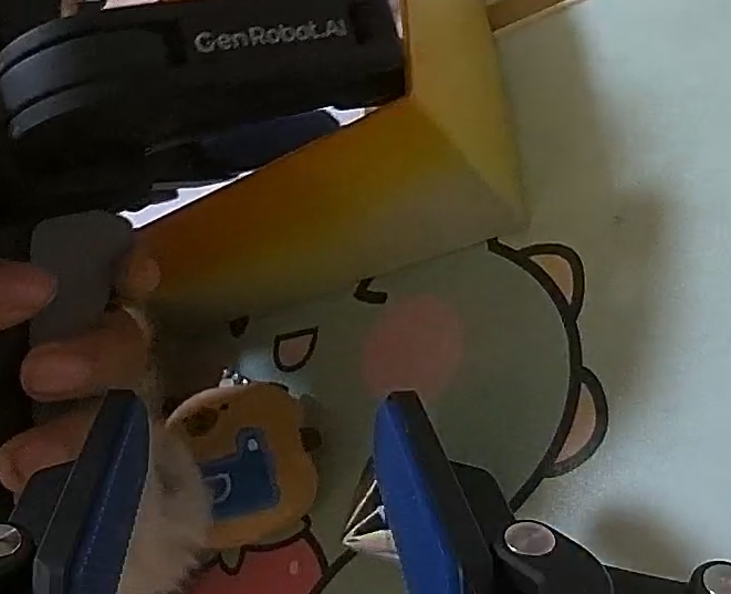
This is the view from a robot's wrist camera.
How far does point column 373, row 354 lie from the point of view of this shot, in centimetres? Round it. around 21 centimetres
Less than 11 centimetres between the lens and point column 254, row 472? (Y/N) N
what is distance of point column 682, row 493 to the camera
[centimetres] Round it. around 14 centimetres
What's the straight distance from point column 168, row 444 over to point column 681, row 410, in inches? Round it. around 6 inches
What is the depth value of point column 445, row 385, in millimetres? around 195 millimetres
